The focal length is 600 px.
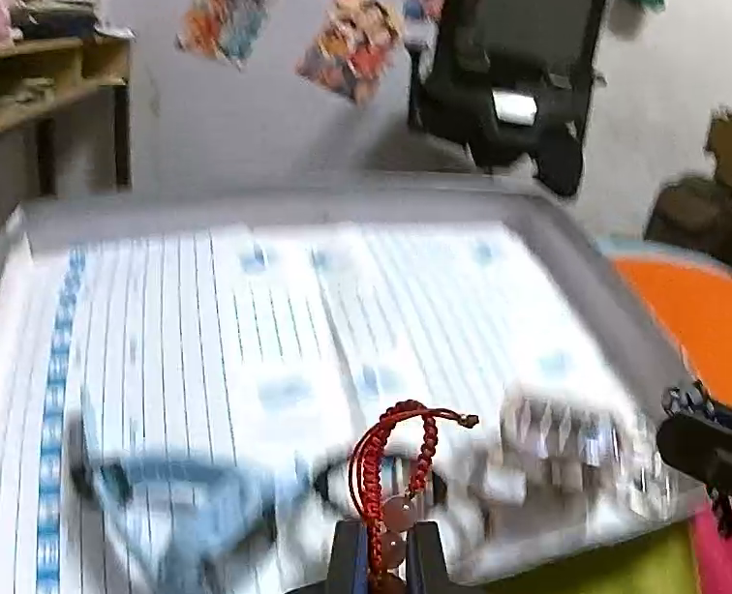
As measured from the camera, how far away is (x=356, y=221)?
1.285 ft

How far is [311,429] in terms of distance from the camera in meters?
0.260

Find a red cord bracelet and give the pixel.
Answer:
[401, 478]

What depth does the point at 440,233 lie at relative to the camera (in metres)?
0.402

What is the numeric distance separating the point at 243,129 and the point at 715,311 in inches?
74.18

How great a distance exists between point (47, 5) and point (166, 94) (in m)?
0.669

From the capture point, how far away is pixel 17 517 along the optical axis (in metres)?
0.206

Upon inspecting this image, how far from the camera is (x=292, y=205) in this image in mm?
377

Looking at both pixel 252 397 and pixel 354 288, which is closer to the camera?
pixel 252 397

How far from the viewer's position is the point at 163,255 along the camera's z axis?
13.55 inches

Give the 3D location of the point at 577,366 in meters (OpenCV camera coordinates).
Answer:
(0.118, 0.037, 0.318)

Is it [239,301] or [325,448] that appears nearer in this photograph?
[325,448]

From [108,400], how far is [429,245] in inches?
8.80

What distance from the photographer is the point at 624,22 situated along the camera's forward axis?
2.018 meters

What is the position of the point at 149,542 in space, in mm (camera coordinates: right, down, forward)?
(-77, 84, 187)

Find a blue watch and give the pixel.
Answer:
(191, 507)

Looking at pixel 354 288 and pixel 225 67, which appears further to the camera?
pixel 225 67

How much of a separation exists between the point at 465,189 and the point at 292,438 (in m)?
0.226

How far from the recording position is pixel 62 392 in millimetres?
255

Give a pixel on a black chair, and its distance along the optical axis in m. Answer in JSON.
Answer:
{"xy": [510, 52], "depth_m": 1.525}
